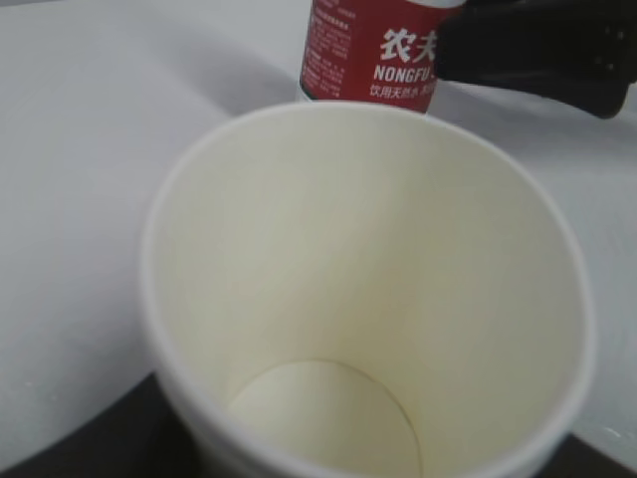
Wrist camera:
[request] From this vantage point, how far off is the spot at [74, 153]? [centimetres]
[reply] 20.6 cm
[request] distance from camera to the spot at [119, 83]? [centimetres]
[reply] 26.2 cm
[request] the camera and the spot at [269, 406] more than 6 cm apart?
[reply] yes
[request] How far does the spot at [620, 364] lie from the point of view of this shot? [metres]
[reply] 0.165 m
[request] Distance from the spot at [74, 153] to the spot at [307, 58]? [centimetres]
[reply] 10.4 cm
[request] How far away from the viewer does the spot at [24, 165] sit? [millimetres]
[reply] 194 mm
